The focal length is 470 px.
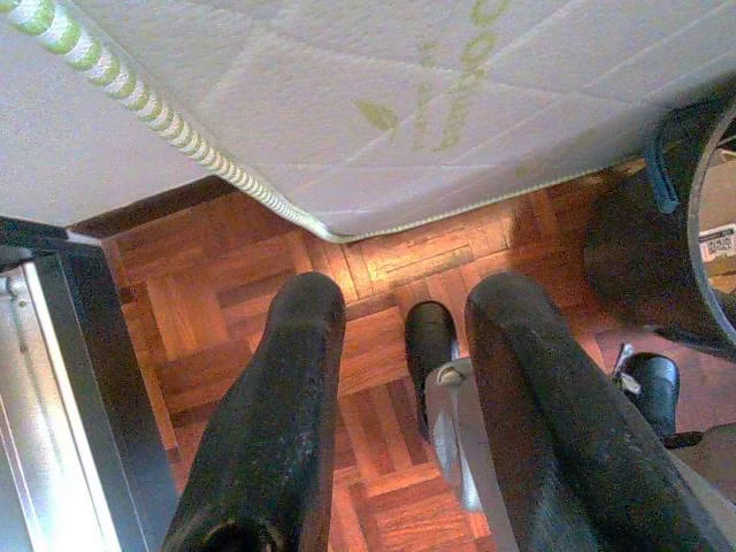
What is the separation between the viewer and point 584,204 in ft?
2.014

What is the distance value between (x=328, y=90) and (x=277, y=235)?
19.16 inches

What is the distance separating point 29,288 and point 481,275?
0.567 meters

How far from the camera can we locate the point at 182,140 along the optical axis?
17.0 cm

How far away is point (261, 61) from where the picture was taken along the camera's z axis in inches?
5.70

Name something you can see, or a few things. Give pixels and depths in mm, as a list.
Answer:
- parquet floor (229, 309): 652 mm

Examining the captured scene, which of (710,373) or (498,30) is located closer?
(498,30)

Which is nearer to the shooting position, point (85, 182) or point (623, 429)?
point (623, 429)

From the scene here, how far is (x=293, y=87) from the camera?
0.537 feet

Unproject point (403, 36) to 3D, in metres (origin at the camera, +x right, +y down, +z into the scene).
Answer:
(0.010, -0.081, 0.154)

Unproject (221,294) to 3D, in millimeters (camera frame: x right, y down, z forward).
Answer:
(-215, 28, 652)

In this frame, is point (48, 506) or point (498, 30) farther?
point (48, 506)

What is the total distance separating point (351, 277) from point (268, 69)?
19.44 inches

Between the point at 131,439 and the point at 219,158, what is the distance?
51.9cm

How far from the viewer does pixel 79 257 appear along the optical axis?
59.6 centimetres

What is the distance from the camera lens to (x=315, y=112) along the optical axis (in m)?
0.186

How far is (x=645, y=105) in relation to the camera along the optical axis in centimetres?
31.8

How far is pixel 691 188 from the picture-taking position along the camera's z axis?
1.026 ft
